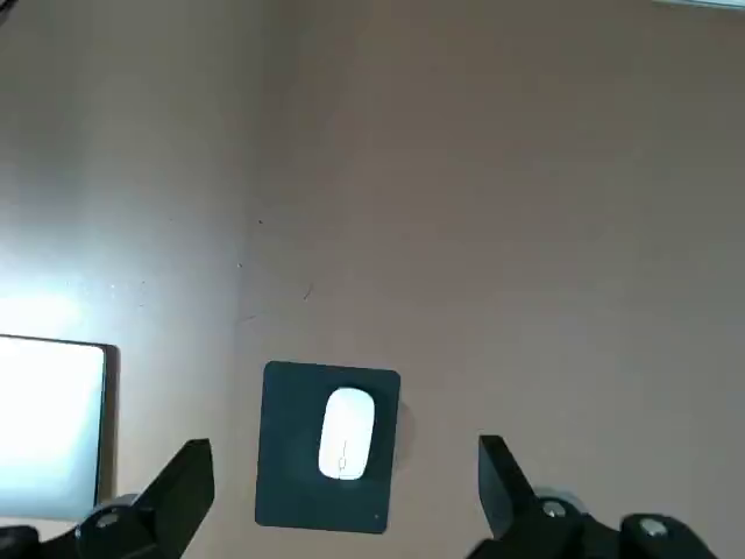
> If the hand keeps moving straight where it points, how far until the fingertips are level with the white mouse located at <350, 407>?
348 millimeters.
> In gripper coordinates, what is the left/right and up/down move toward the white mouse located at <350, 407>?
19 millimeters left, 130 millimeters down.
